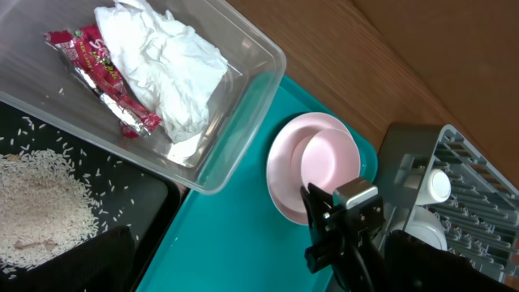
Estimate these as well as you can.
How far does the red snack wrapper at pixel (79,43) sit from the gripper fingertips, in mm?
293 mm
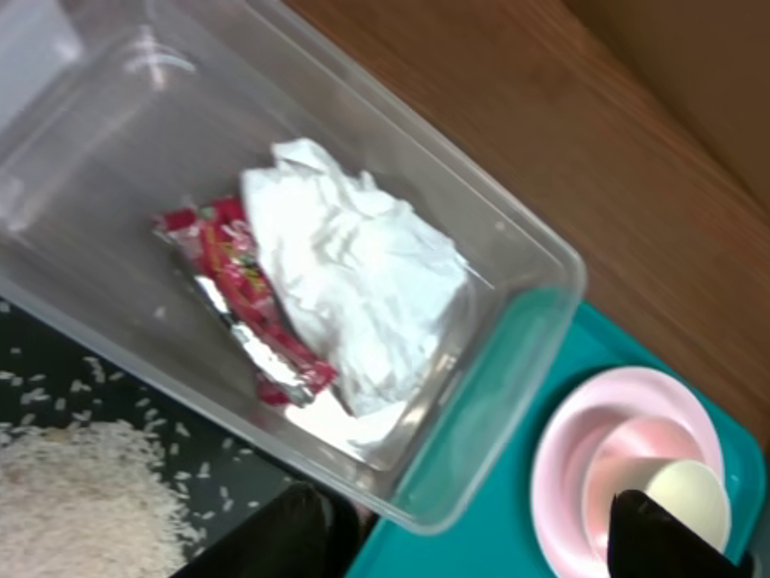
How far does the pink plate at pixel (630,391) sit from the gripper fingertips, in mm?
383 mm
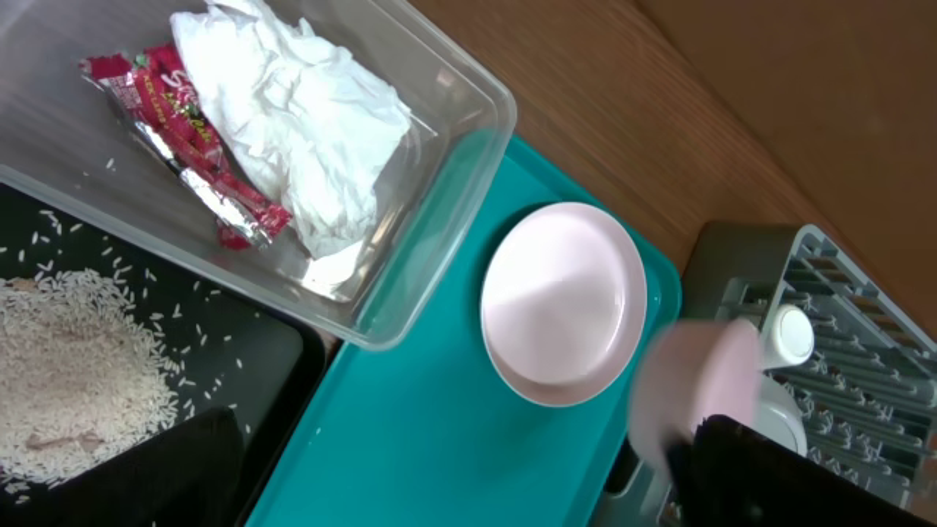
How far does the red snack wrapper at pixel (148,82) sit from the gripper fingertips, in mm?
291 mm
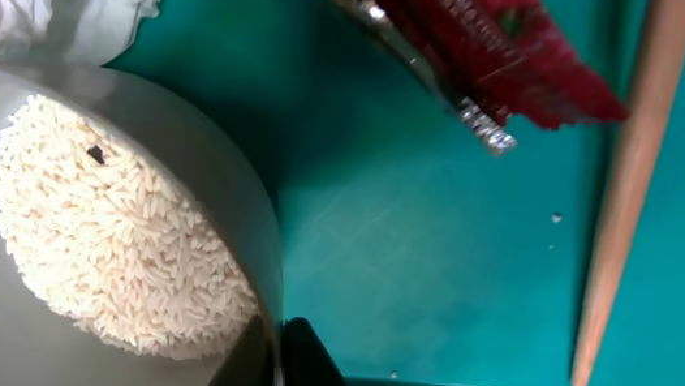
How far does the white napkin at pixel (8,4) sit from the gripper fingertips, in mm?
91 mm
